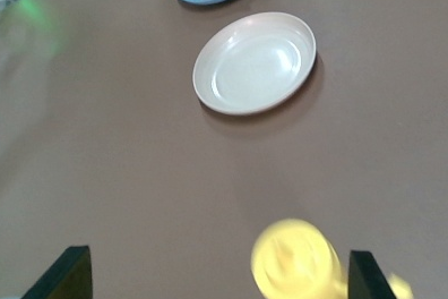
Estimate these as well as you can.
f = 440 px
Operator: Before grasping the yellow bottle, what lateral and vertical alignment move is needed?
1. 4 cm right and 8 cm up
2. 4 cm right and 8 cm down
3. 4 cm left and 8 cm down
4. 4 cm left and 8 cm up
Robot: 2. 4 cm right and 8 cm down
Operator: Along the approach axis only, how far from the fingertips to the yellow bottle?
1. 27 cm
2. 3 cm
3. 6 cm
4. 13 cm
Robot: 4. 13 cm
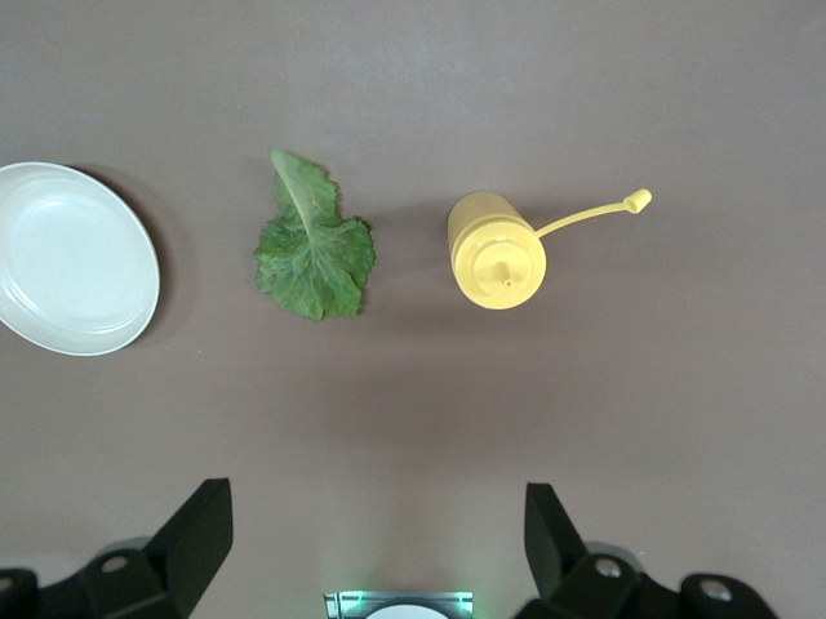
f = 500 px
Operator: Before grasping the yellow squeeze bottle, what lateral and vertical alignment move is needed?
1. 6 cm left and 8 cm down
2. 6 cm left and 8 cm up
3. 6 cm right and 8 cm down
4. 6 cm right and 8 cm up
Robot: 4. 6 cm right and 8 cm up
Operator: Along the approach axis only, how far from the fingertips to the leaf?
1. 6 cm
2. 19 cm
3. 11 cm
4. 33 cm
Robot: 4. 33 cm
